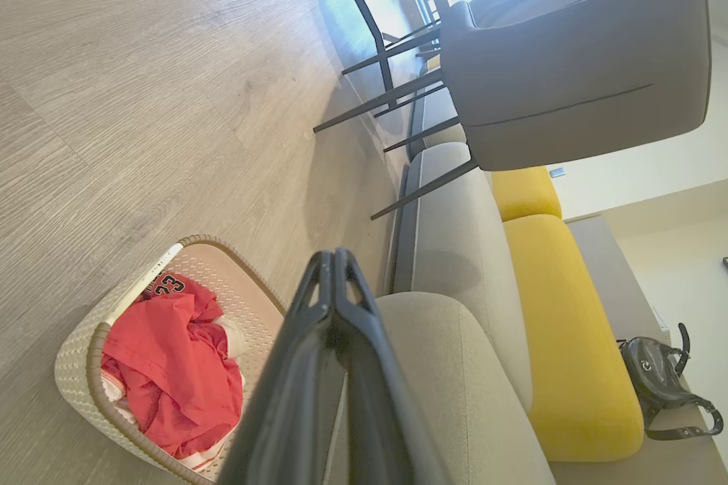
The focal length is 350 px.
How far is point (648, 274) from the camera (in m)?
2.113
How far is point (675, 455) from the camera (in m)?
1.243
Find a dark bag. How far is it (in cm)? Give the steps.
Position in the image: (660, 376)
Endpoints: (657, 340), (688, 438)
Size in the image = √((688 − 657)² + (438 − 340)²) = 103 px
Physical size ≈ 38.9 cm
Distance from the camera = focal length × physical size / size in the image = 350 × 38.9 / 103 = 132.2 cm
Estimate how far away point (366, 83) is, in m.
1.620
